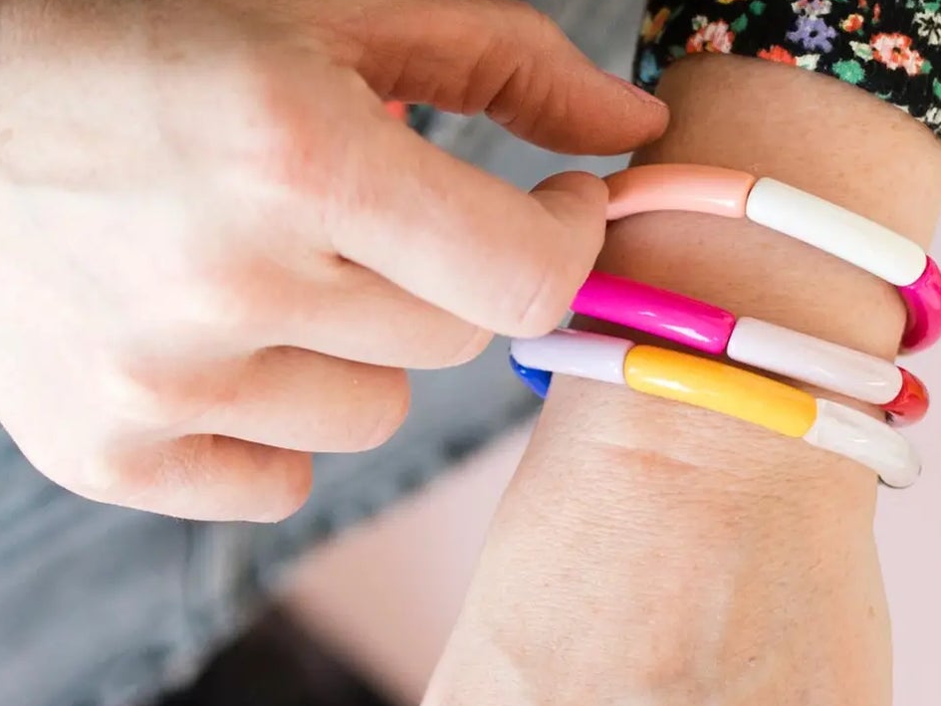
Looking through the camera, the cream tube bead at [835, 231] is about 33.5 cm away.
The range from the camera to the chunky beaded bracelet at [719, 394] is 33.2 cm.
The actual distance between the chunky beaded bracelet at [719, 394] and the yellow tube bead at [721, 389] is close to 0.1 cm.
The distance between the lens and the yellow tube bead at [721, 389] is 33.1 cm.
